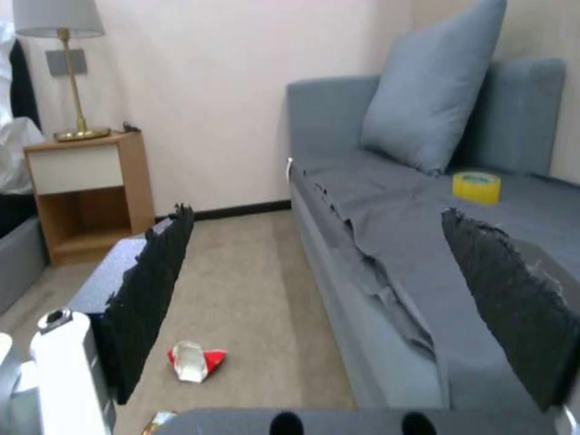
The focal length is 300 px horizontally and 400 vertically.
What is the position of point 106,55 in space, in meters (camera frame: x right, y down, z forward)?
(-0.983, -0.651, 1.552)

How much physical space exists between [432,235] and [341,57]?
50.87 inches

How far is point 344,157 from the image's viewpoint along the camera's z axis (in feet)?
4.52

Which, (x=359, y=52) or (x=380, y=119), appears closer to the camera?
(x=380, y=119)

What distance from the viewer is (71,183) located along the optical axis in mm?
1333

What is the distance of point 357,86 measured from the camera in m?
1.60

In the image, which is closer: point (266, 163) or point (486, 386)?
point (486, 386)

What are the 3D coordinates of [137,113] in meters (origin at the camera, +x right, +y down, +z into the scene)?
(-0.858, -0.441, 1.632)

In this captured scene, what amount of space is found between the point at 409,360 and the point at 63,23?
5.209 ft

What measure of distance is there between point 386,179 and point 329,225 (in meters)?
0.36

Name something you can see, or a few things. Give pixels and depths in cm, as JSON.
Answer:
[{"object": "red-and-white packet", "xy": [195, 360], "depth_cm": 81.8}]

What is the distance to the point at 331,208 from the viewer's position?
0.83 metres

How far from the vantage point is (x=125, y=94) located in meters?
1.60

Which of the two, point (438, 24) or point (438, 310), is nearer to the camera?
point (438, 310)

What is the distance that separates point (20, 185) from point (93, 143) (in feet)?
1.16

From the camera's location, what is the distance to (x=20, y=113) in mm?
1462

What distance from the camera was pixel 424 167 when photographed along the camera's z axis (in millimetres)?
1056

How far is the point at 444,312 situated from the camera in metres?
0.43
